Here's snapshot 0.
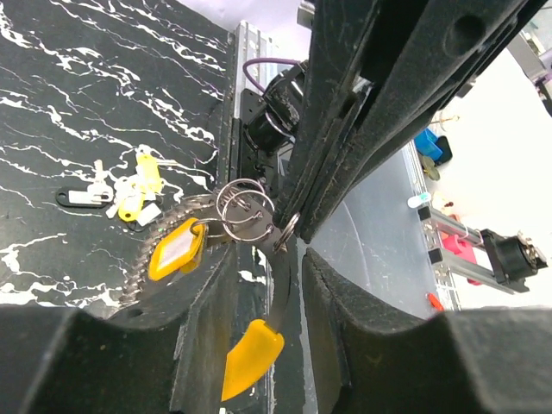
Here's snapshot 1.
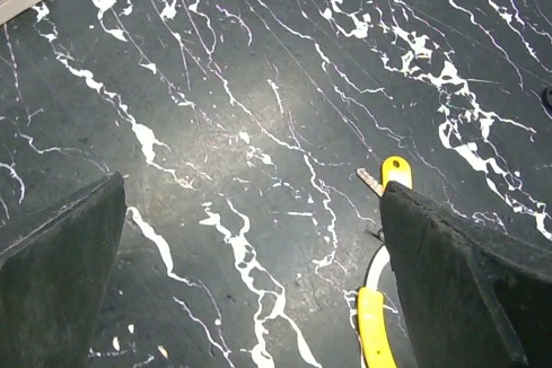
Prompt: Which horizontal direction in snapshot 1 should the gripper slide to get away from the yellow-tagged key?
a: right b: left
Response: b

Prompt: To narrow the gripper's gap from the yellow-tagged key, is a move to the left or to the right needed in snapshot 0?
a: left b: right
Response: a

